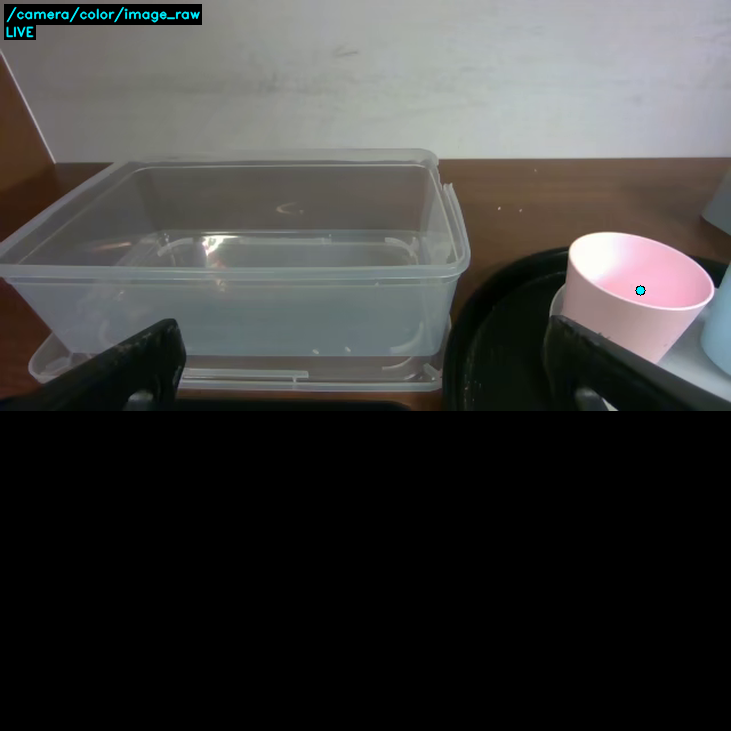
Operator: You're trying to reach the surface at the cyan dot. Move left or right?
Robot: right
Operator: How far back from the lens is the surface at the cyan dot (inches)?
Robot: 10.2
